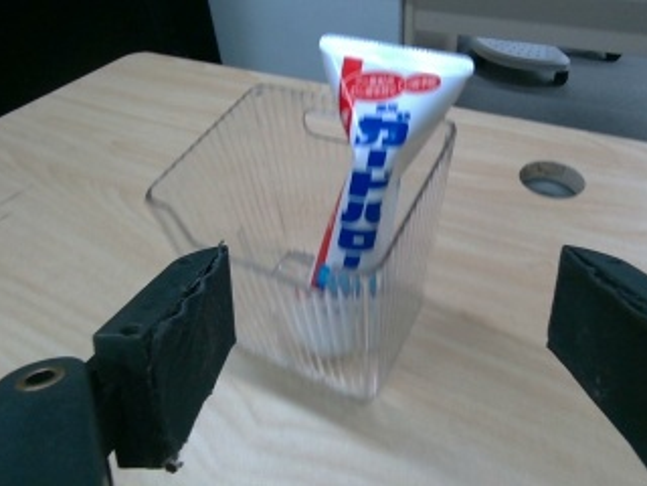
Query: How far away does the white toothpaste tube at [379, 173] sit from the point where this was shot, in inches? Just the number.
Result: 6.9
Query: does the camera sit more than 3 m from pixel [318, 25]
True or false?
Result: False.
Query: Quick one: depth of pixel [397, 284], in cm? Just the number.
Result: 19.0
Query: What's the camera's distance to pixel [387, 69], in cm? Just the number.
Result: 17.5
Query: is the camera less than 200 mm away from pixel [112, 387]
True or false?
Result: True.
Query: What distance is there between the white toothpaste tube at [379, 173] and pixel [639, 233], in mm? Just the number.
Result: 225
